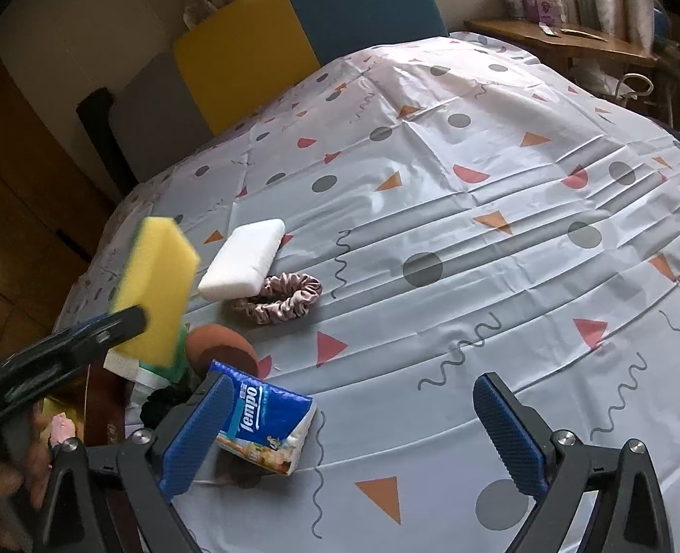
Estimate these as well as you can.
[INFO] measured depth of the spot at pixel <443, 399>: 6.2in.
[INFO] distance camera to the spot at pixel <554, 322>: 6.0in.
[INFO] the spot at pixel <485, 59> depth value: 13.5in.
